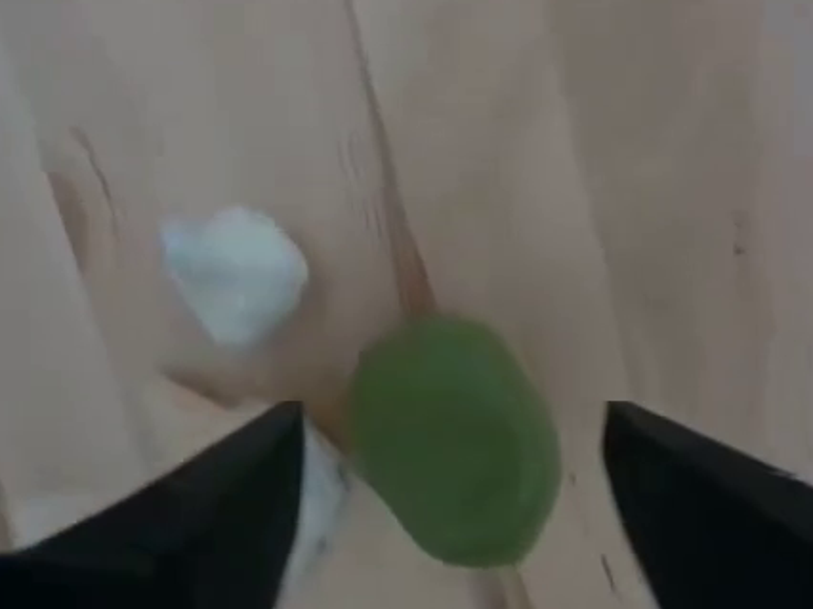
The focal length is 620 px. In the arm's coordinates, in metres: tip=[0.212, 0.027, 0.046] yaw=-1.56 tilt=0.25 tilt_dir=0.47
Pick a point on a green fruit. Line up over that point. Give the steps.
Green fruit: at (457, 441)
Where the gripper would land: (465, 393)
Gap right in the picture ~ -0.002 m
Gap up in the picture ~ -0.010 m
Picture right, in the arm's axes = (cos(yaw), sin(yaw)) = (cos(-1.56), sin(-1.56)) = (0.011, -1.000)
Picture up, in the arm's axes = (-sin(yaw), cos(yaw)) = (1.000, 0.011)
Move = gap right * picture right + gap up * picture up = -0.002 * (0.011, -1.000) + (-0.010) * (1.000, 0.011) = (-0.010, 0.002) m
Goal = tip + move = (0.212, 0.027) + (-0.010, 0.002) = (0.202, 0.029) m
Distance to move = sqrt((-0.010)**2 + 0.002**2) = 0.010 m
Already lined up (within 0.02 m)? 0.010 < 0.02, so yes
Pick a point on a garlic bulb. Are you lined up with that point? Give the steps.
Garlic bulb: at (235, 270)
Where the gripper would land: (465, 393)
Gap right in the picture ~ -0.054 m
Gap up in the picture ~ 0.026 m
Picture right, in the arm's axes = (cos(yaw), sin(yaw)) = (cos(-1.56), sin(-1.56)) = (0.011, -1.000)
Picture up, in the arm's axes = (-sin(yaw), cos(yaw)) = (1.000, 0.011)
Move = gap right * picture right + gap up * picture up = -0.054 * (0.011, -1.000) + 0.026 * (1.000, 0.011) = (0.025, 0.054) m
Goal = tip + move = (0.212, 0.027) + (0.025, 0.054) = (0.237, 0.081) m
Distance to move = sqrt(0.025**2 + 0.054**2) = 0.060 m
Lined up (within 0.02 m)? 0.060 >= 0.02, so no
